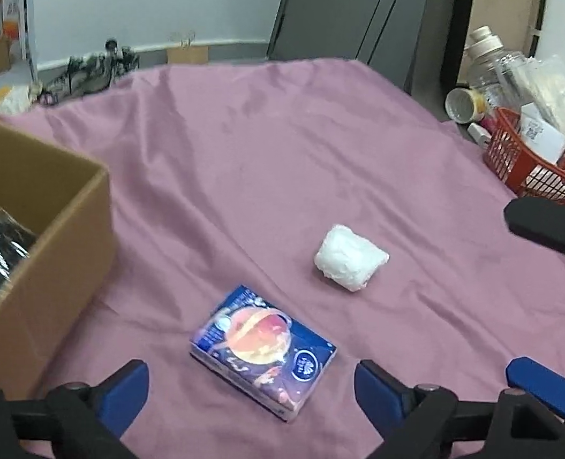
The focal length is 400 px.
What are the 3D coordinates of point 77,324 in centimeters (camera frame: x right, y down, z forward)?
(-12.3, 5.5, 21.0)

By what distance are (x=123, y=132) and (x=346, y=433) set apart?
0.946 feet

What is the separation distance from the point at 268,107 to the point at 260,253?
190 mm

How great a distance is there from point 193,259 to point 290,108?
0.22 metres

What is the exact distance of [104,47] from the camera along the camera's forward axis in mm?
1129

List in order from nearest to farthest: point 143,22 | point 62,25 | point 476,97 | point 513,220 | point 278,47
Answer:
point 513,220 < point 476,97 < point 62,25 < point 143,22 < point 278,47

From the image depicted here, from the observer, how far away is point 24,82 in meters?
1.06

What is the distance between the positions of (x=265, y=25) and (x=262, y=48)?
0.335ft

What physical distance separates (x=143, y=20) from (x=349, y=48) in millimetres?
682

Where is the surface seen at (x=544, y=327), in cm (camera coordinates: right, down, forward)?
(24.0, 8.1, 29.6)

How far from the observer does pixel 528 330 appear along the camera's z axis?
0.29 metres

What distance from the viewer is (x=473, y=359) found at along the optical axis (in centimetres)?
25.6

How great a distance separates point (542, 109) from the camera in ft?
1.74

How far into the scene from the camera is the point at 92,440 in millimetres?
64

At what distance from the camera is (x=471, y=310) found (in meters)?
0.29

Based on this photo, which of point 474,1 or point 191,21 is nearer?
point 474,1

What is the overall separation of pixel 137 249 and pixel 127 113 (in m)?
0.15

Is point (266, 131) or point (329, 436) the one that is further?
point (266, 131)

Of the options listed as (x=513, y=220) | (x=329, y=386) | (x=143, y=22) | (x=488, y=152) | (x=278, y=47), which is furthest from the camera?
(x=278, y=47)

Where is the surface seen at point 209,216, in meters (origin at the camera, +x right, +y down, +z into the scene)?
(-0.052, -0.010, 0.281)

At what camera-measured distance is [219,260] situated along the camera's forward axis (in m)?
0.26

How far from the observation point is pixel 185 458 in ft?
0.56

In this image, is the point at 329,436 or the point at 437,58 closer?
the point at 329,436
